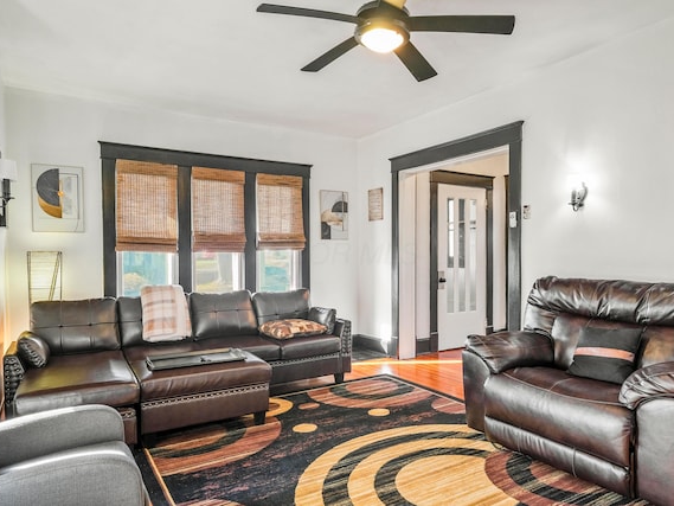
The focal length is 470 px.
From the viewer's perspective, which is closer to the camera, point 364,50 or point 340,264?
point 364,50

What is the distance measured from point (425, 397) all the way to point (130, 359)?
2.45 metres

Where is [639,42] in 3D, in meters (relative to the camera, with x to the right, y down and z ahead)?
(2.16, -1.51, 3.34)

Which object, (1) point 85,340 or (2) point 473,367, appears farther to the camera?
(1) point 85,340

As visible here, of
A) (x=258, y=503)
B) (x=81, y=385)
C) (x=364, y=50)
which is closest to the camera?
(x=258, y=503)

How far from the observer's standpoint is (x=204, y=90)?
4.43 metres

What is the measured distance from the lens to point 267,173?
224 inches

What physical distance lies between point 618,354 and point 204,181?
14.0 ft

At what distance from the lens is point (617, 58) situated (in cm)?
348

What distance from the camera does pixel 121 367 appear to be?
336cm

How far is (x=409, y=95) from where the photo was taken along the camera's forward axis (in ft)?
15.1

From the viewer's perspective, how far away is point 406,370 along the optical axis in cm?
512

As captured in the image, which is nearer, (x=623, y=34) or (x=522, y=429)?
(x=522, y=429)

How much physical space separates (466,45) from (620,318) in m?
2.20

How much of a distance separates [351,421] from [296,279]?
8.74 feet

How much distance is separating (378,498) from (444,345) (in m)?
3.92

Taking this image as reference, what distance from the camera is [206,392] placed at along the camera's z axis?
129 inches

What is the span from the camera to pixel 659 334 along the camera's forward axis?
2.77 meters

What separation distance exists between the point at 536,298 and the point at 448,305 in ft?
8.61

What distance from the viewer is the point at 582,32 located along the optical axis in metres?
3.32

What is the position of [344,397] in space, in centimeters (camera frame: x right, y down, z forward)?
(6, 126, 411)

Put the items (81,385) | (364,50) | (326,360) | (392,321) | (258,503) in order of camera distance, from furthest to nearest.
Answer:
(392,321)
(326,360)
(364,50)
(81,385)
(258,503)

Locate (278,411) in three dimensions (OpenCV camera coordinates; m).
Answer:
(-0.47, 1.27, 3.78)
